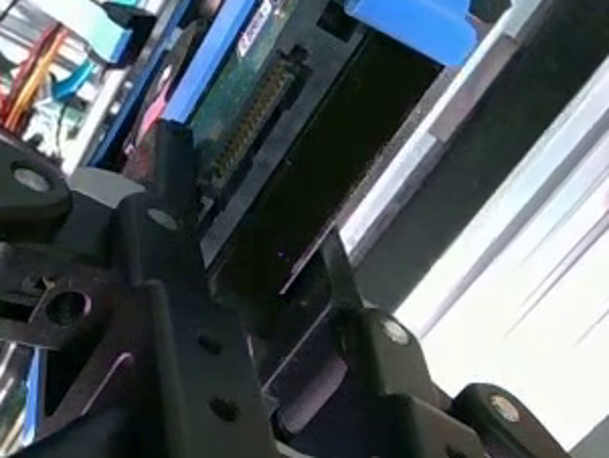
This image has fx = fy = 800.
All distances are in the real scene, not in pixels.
measured distance point (450, 424) to point (357, 377):
1.8cm
nearest to cam (point (607, 9)|point (280, 118)):
point (280, 118)
camera range to the disk @ (304, 78):
13.3cm
